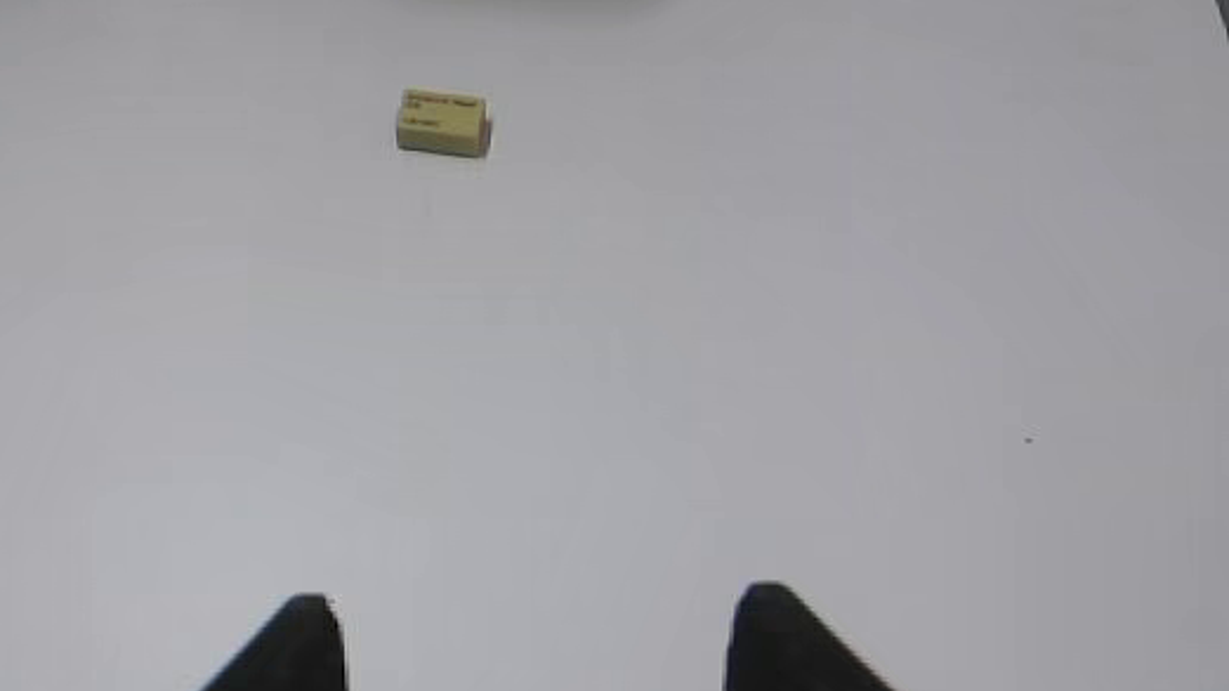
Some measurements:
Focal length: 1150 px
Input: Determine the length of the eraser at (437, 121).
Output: 34mm or so.
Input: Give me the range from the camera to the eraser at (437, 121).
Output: It's roughly 435mm from the lens.
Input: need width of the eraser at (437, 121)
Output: Close to 23mm.
